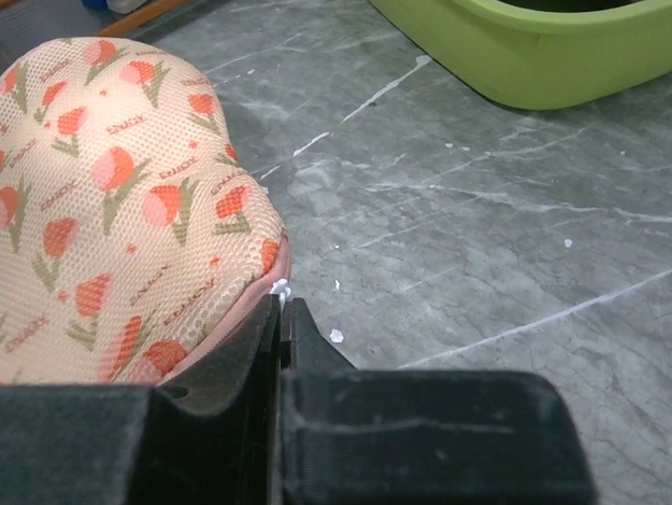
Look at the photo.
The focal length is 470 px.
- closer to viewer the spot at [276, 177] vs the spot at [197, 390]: The spot at [197, 390]
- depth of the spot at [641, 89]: 30.9 cm
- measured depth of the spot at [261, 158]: 31.4 cm
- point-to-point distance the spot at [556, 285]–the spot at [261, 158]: 19.4 cm
